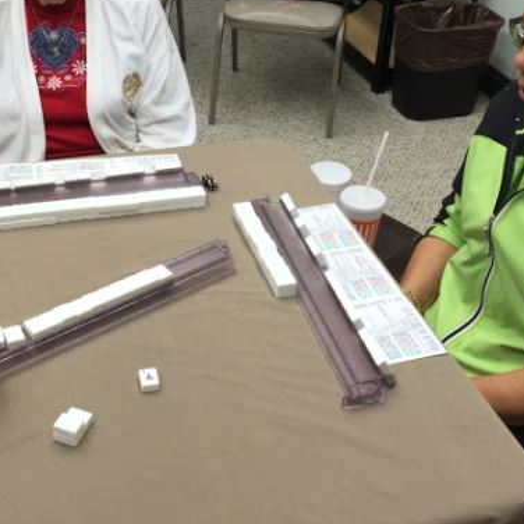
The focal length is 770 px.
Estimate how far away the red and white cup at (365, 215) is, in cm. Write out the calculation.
Edges: (370, 185), (370, 246)
True span ~ 13.7 cm
Span in the image = 246 - 185 = 61 px
Depth = focal length * true span / span in the image = 770 * 13.7 / 61 = 172.9 cm
